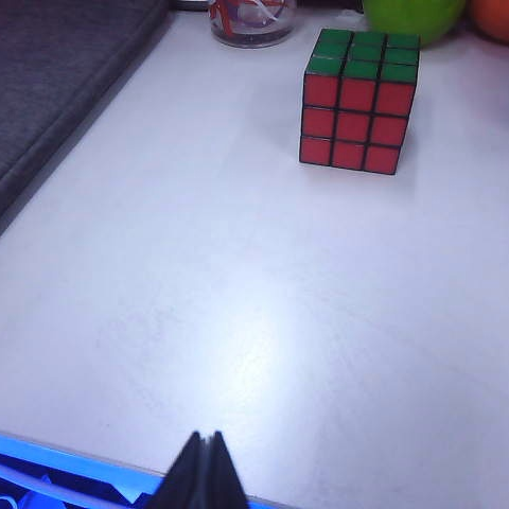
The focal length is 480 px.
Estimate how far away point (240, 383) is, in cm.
19.5
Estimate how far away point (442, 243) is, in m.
0.245
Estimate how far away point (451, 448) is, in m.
0.175
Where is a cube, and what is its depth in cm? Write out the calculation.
Location: (362, 73)
Edge pixels: (350, 169), (366, 32)
Apparent size = √((366 − 350)² + (169 − 32)²) = 138 px
Physical size ≈ 7.9 cm
Distance from the camera = focal length × physical size / apparent size = 480 × 7.9 / 138 = 27.5 cm
